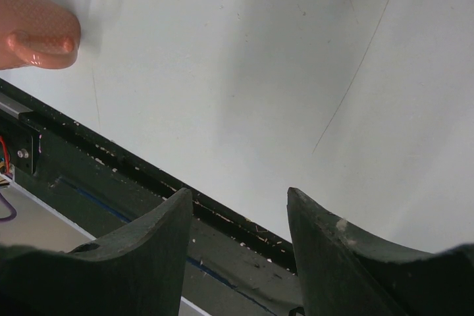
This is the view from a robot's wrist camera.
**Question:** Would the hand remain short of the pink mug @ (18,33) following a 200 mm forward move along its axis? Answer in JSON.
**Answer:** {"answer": false}

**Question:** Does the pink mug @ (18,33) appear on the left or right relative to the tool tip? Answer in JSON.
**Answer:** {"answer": "left"}

